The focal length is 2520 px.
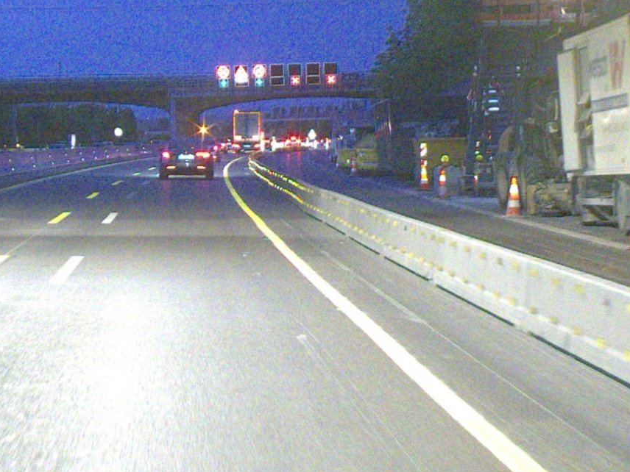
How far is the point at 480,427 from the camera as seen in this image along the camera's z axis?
13340 mm

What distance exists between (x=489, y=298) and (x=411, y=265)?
702 centimetres

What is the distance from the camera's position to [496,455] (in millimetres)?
12165

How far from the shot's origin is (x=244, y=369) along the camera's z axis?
16.6 metres

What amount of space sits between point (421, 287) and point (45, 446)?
1304 centimetres

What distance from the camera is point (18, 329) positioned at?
19.5 m

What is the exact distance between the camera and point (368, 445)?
1251cm

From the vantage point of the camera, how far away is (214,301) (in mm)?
23127

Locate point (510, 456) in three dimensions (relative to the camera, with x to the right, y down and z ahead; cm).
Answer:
(93, 105, 1218)

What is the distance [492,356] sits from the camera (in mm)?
17550

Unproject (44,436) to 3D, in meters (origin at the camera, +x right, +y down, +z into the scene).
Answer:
(-1.37, 1.01, 12.77)

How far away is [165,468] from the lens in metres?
11.7

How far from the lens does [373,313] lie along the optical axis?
70.7ft

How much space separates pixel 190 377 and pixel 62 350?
7.20ft

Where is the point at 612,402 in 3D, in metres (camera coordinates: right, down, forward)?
(1.71, 0.95, 14.64)
